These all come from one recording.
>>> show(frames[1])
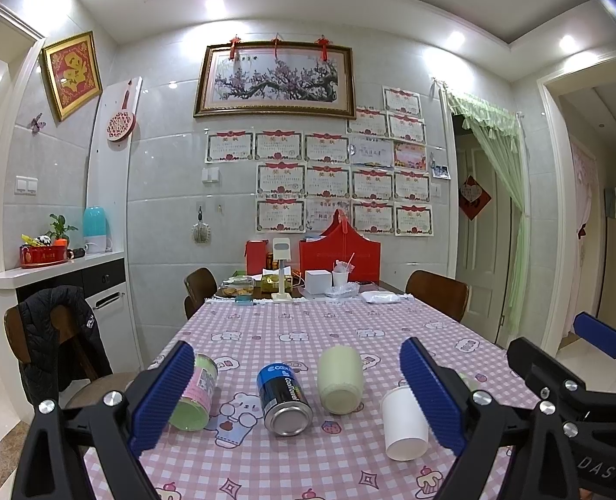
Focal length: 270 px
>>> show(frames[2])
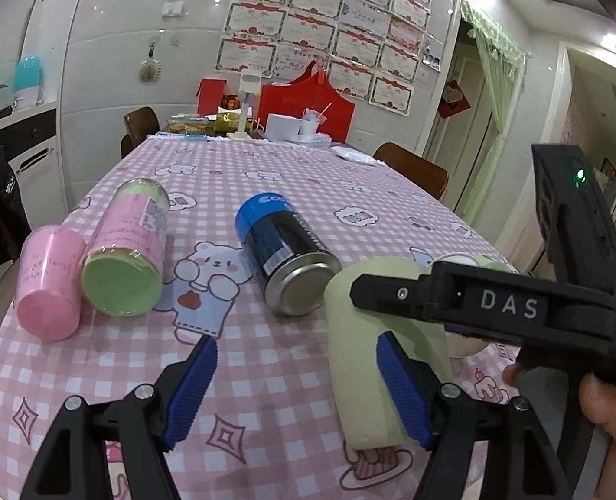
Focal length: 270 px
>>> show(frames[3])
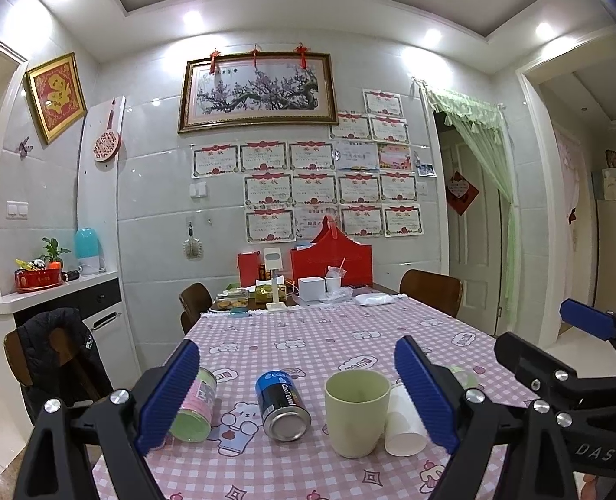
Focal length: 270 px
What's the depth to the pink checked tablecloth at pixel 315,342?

~670 mm

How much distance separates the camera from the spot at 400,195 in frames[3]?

~1613 mm

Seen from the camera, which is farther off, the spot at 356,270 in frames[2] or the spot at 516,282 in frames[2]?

The spot at 356,270 in frames[2]

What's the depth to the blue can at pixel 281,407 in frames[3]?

~298 mm

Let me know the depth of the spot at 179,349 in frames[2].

~163 mm

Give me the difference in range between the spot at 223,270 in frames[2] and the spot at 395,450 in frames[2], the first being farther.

~114 mm

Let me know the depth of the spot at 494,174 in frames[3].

~1704 mm

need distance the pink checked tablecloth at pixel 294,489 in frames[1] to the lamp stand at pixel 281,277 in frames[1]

~825 mm

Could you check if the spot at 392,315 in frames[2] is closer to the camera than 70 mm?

No

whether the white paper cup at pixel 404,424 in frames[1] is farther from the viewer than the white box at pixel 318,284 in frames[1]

No

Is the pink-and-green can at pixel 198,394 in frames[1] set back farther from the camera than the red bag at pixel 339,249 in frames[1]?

No

